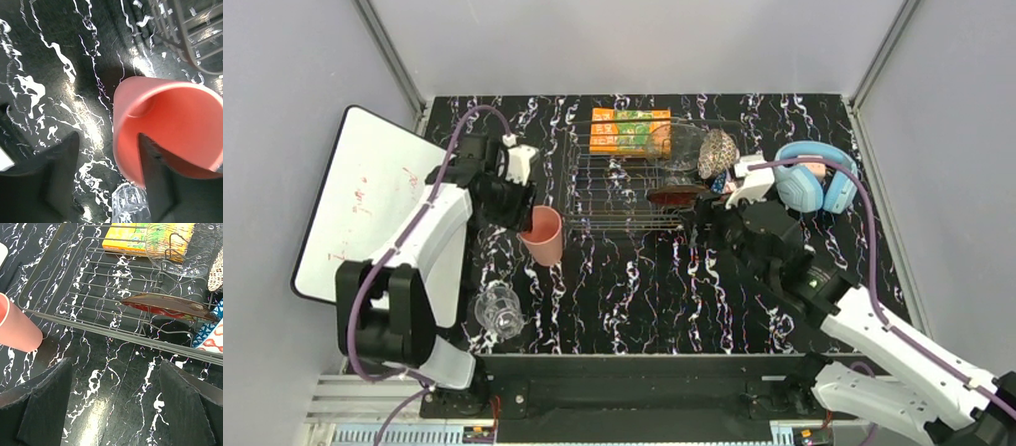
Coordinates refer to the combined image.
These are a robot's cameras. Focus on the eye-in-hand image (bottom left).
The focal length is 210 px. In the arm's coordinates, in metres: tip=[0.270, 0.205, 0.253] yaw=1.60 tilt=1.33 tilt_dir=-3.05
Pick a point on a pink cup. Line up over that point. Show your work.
Pink cup: at (5, 324)
Where the gripper would land: (153, 406)
Error right in the picture ~ -0.222 m
Error up in the picture ~ 0.127 m
Picture right, in the arm's axes = (cos(yaw), sin(yaw)) = (cos(1.60), sin(1.60)) = (-0.029, 1.000)
Picture up, in the arm's axes = (-sin(yaw), cos(yaw)) = (-1.000, -0.029)
Move = error right * picture right + error up * picture up = -0.222 * (-0.029, 1.000) + 0.127 * (-1.000, -0.029) = (-0.121, -0.226) m
Goal = tip + move = (0.270, 0.205) + (-0.121, -0.226) = (0.149, -0.021) m
Distance to move = sqrt((-0.121)**2 + (-0.226)**2) = 0.256 m
Lined up to begin with (within 0.02 m)? 0.256 >= 0.02, so no
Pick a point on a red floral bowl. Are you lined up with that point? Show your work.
Red floral bowl: at (167, 305)
Where the gripper would land: (153, 406)
Error right in the picture ~ 0.044 m
Error up in the picture ~ 0.107 m
Picture right, in the arm's axes = (cos(yaw), sin(yaw)) = (cos(1.60), sin(1.60)) = (-0.029, 1.000)
Picture up, in the arm's axes = (-sin(yaw), cos(yaw)) = (-1.000, -0.029)
Move = error right * picture right + error up * picture up = 0.044 * (-0.029, 1.000) + 0.107 * (-1.000, -0.029) = (-0.108, 0.041) m
Goal = tip + move = (0.270, 0.205) + (-0.108, 0.041) = (0.162, 0.246) m
Distance to move = sqrt((-0.108)**2 + 0.041**2) = 0.116 m
Lined up (within 0.02 m)? 0.116 >= 0.02, so no
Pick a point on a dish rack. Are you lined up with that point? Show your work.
Dish rack: at (104, 327)
Where the gripper would land: (153, 406)
Error right in the picture ~ -0.087 m
Error up in the picture ~ 0.163 m
Picture right, in the arm's axes = (cos(yaw), sin(yaw)) = (cos(1.60), sin(1.60)) = (-0.029, 1.000)
Picture up, in the arm's axes = (-sin(yaw), cos(yaw)) = (-1.000, -0.029)
Move = error right * picture right + error up * picture up = -0.087 * (-0.029, 1.000) + 0.163 * (-1.000, -0.029) = (-0.160, -0.092) m
Goal = tip + move = (0.270, 0.205) + (-0.160, -0.092) = (0.110, 0.113) m
Distance to move = sqrt((-0.160)**2 + (-0.092)**2) = 0.185 m
Lined up (within 0.02 m)? 0.185 >= 0.02, so no
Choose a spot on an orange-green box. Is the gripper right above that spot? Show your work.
Orange-green box: at (130, 231)
Where the gripper would land: (153, 406)
Error right in the picture ~ -0.013 m
Error up in the picture ~ 0.400 m
Picture right, in the arm's axes = (cos(yaw), sin(yaw)) = (cos(1.60), sin(1.60)) = (-0.029, 1.000)
Picture up, in the arm's axes = (-sin(yaw), cos(yaw)) = (-1.000, -0.029)
Move = error right * picture right + error up * picture up = -0.013 * (-0.029, 1.000) + 0.400 * (-1.000, -0.029) = (-0.400, -0.025) m
Goal = tip + move = (0.270, 0.205) + (-0.400, -0.025) = (-0.130, 0.180) m
Distance to move = sqrt((-0.400)**2 + (-0.025)**2) = 0.401 m
Lined up (within 0.02 m)? 0.401 >= 0.02, so no
